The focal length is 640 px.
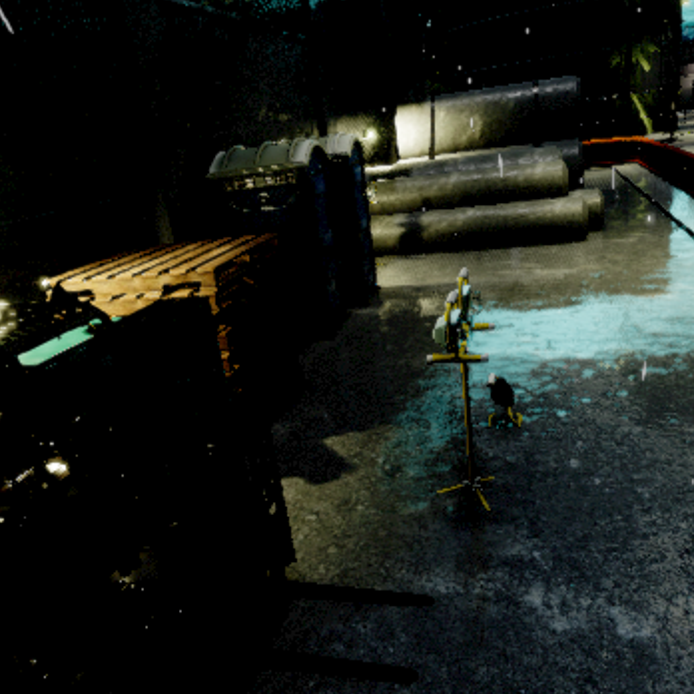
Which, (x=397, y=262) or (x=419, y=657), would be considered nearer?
(x=419, y=657)

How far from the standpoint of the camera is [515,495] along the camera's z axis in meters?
5.27

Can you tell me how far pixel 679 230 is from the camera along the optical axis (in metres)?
14.5

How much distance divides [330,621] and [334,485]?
5.72 feet

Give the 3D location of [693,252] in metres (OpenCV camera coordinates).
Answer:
(6.71, -1.82, 12.37)

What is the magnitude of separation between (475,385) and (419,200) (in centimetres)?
919

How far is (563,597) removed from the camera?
13.4 ft

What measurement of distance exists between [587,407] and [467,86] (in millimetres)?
47419

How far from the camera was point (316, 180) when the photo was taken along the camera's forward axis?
9.90 m

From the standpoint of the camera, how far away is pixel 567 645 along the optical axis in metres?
3.71

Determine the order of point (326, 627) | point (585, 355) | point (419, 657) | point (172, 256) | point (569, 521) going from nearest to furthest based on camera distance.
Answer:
point (419, 657)
point (326, 627)
point (569, 521)
point (172, 256)
point (585, 355)

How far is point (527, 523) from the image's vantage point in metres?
4.88

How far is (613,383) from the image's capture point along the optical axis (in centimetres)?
711

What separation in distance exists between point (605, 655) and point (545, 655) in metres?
0.34

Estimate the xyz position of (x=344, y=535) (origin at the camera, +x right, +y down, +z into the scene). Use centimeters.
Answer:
(-2, 152, 506)

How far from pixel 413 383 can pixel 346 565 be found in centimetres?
350

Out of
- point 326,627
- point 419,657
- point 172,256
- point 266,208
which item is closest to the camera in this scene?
point 419,657

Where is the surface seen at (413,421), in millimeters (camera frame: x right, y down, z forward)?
(728, 820, 6869)

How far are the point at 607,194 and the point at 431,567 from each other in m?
19.8

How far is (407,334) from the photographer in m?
9.83

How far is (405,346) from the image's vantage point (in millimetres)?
9302

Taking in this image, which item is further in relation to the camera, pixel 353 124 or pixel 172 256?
pixel 353 124

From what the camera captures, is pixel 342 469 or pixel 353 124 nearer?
pixel 342 469
